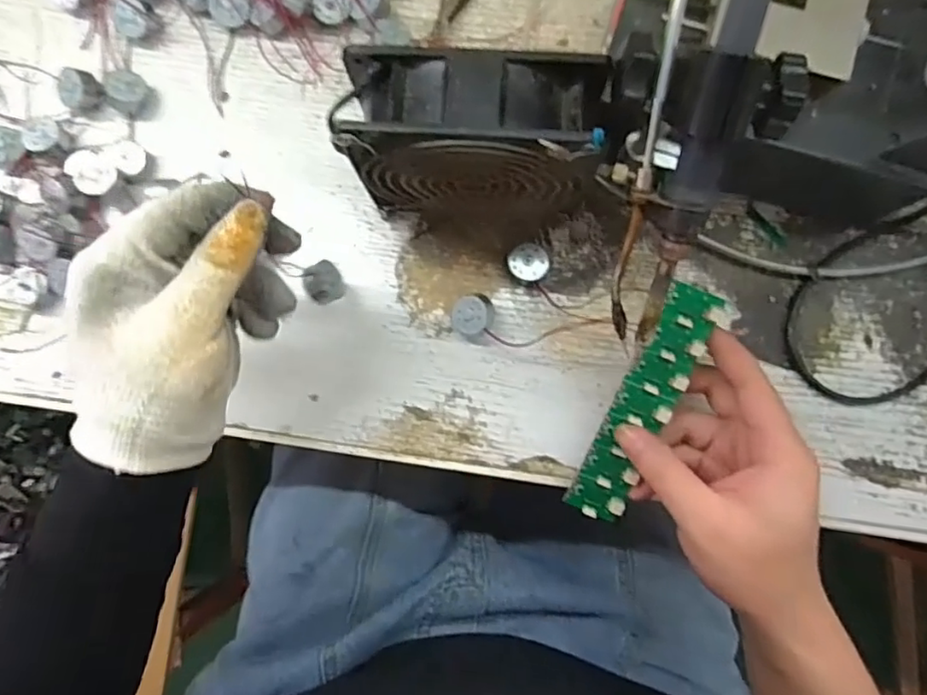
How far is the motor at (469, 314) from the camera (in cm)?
35.5
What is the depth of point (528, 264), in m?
0.355
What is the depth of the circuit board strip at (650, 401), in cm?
32.0
